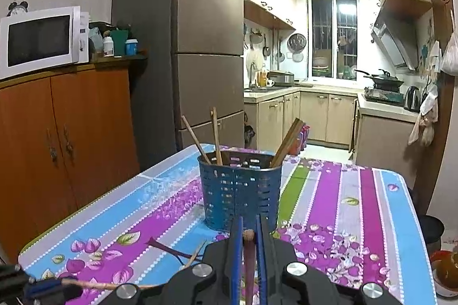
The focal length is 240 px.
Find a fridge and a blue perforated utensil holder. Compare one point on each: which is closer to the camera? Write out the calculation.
Fridge: at (180, 0), depth ≈ 86.8 cm
Blue perforated utensil holder: at (244, 187), depth ≈ 41.5 cm
Depths: 41.5 < 86.8
Closer to the camera: blue perforated utensil holder
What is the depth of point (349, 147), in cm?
313.6
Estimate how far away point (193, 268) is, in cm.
7.9
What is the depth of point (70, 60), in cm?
68.6
